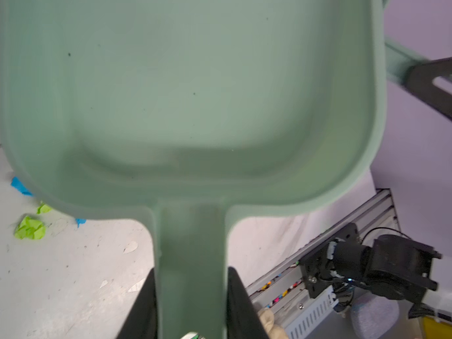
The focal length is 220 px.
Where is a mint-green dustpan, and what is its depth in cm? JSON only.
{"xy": [192, 80], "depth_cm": 10.2}
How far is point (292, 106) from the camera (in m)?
0.10
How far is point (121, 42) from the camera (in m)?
0.10
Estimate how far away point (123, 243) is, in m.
0.27
